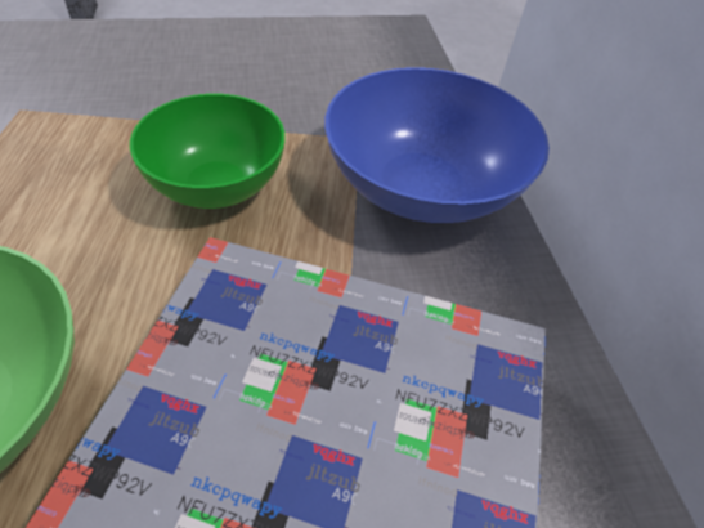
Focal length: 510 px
Pick the nearer of pixel (89,276) and the bowl at (209,148).
Pixel (89,276)
Depth comparison between pixel (300,294) and pixel (442,94): which is farther?
Pixel (442,94)
For this photo, is pixel (89,402) or pixel (328,510) closer to the camera?
Pixel (328,510)
Need the farther of pixel (143,511) and pixel (359,340) from the camera.
Pixel (359,340)
Kindly provide the distance between pixel (300,294) and pixel (89,402).
~160 millimetres
How much distance lies between the bowl at (209,148) and pixel (359,340), point to point?
~279 millimetres
